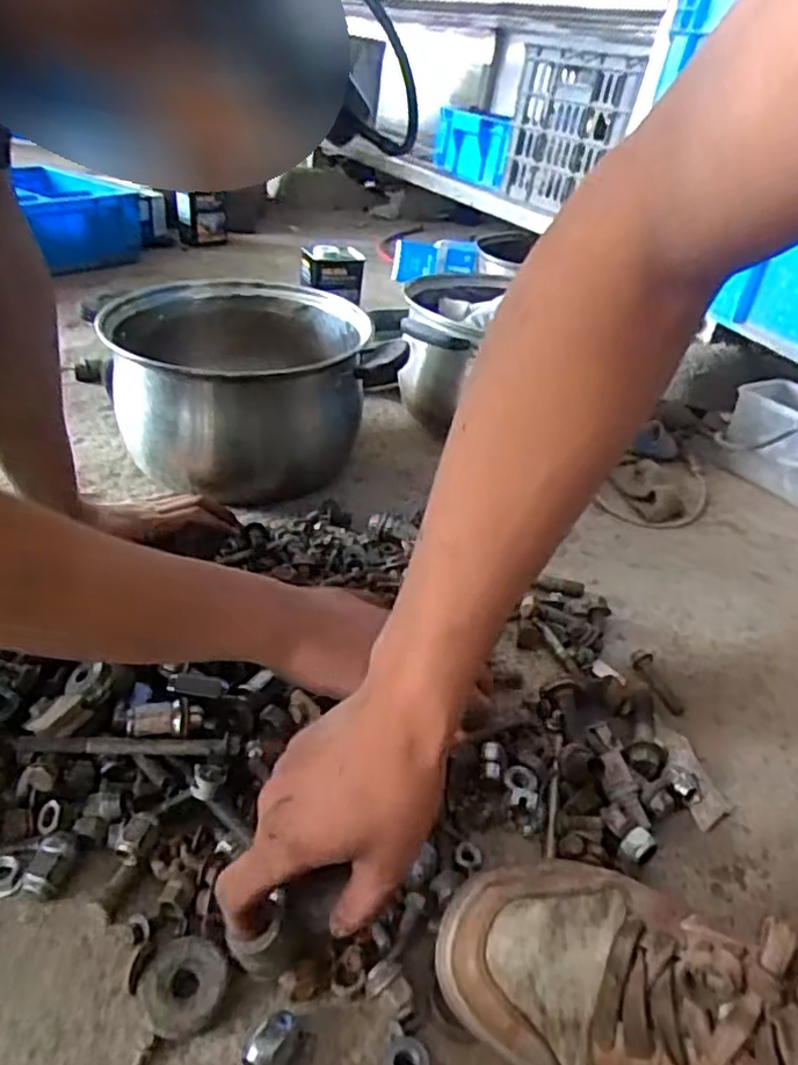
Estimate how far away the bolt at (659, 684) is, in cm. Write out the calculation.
Edges: (636, 651), (676, 716)
Physical span ≈ 6.3 cm
Span in pixels = √((676 − 636)² + (716 − 651)²) = 76 px
Focal length ≈ 720 px
Distance = focal length × physical span / span in pixels = 720 × 6.3 / 76 = 59.7 cm
